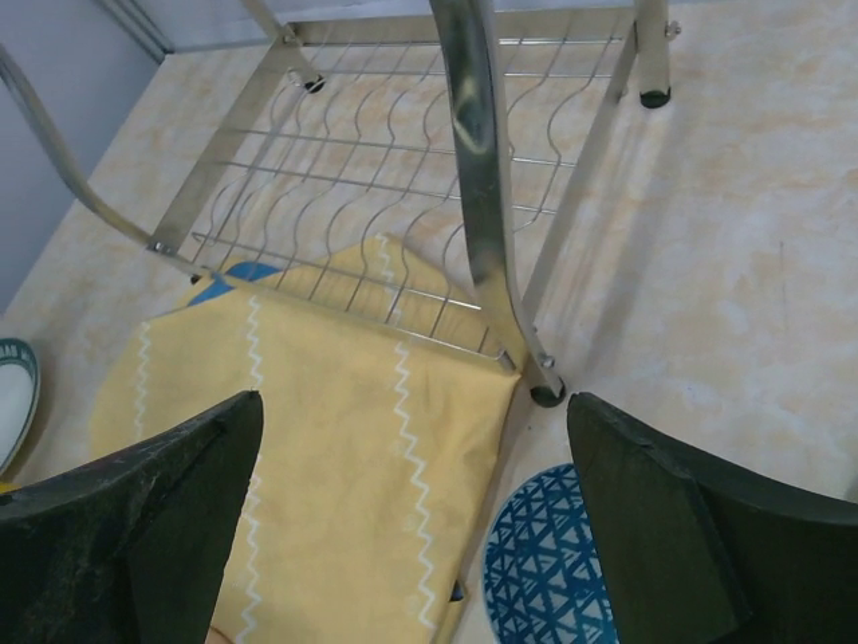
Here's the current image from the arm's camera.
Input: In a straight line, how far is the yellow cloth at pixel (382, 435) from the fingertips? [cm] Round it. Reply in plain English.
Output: Distance from the claw tips to the yellow cloth at pixel (382, 435) is estimated at 23 cm.
